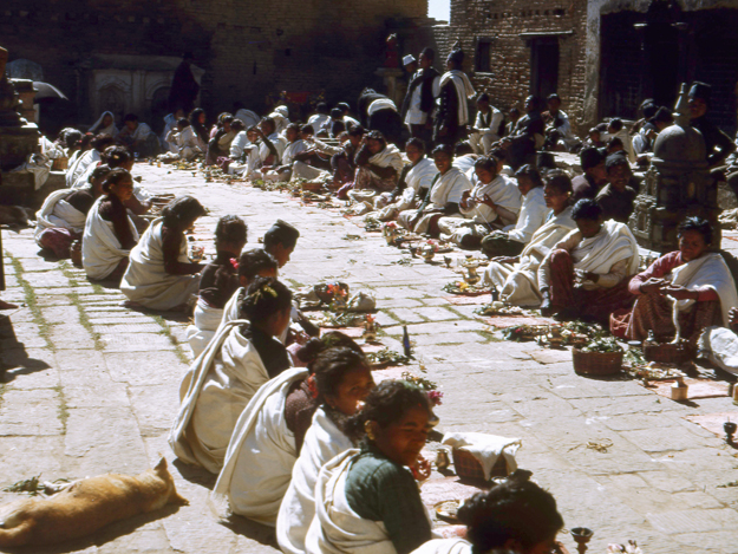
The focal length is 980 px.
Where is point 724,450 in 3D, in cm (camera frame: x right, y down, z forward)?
(183, 90, 508)

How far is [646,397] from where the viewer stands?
5.97 m

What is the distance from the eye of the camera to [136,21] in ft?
86.2

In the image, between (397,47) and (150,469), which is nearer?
(150,469)

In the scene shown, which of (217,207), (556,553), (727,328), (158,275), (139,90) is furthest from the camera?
(139,90)

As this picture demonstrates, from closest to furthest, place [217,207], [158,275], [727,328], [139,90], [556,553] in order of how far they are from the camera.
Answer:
[556,553] → [727,328] → [158,275] → [217,207] → [139,90]

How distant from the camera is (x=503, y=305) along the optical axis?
8.10 m

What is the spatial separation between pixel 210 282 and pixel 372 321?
1.57 m

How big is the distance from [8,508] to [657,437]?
3.29m

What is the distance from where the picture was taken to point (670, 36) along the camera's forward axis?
708 inches

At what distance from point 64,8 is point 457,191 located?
17.9 metres

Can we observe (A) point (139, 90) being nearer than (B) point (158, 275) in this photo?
No

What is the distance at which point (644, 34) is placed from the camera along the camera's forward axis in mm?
18318

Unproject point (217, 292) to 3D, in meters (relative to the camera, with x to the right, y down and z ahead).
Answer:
(-0.92, 0.09, 5.93)

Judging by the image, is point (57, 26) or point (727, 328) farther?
point (57, 26)

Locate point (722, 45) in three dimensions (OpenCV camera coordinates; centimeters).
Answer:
(609, -399, 1701)

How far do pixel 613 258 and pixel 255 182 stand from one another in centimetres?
916

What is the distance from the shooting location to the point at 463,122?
44.9ft

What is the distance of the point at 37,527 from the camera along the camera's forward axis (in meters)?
3.87

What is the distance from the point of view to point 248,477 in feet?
13.6

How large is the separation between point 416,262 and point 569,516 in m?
5.82

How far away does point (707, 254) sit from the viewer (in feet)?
21.8

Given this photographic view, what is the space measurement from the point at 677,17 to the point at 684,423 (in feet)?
44.8
